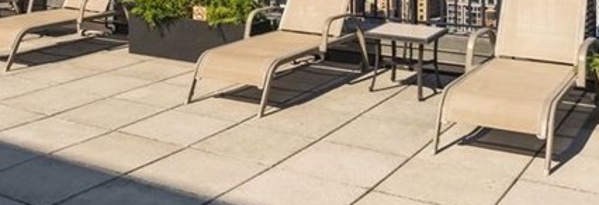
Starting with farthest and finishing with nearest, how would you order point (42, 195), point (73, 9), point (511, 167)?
1. point (73, 9)
2. point (511, 167)
3. point (42, 195)

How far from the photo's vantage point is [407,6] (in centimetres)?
908

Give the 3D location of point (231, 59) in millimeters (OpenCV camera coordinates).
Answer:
(-547, -340, 6706)

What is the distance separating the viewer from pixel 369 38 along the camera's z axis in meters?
7.83

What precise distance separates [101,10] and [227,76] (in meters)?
3.45

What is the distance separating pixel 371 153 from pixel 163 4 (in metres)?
4.07

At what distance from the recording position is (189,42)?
8.89 meters

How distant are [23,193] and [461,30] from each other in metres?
5.29

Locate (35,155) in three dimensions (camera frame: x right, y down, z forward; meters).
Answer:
(-1.69, 0.34, 5.28)

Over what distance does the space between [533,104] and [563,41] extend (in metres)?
1.47

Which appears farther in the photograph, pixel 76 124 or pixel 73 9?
pixel 73 9

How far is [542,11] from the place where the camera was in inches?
264

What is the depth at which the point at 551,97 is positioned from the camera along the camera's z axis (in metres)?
5.38

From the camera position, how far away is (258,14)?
8566 mm

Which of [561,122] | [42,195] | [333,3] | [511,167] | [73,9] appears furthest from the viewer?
[73,9]

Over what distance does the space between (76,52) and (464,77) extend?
16.8ft

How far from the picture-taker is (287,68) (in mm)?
8470

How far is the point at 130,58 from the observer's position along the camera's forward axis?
359 inches

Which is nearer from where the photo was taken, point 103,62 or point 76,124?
point 76,124

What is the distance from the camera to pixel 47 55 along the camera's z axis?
363 inches

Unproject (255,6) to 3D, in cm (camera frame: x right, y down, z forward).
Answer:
(-47, -99, 873)

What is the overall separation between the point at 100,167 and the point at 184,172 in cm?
52

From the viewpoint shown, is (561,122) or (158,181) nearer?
(158,181)
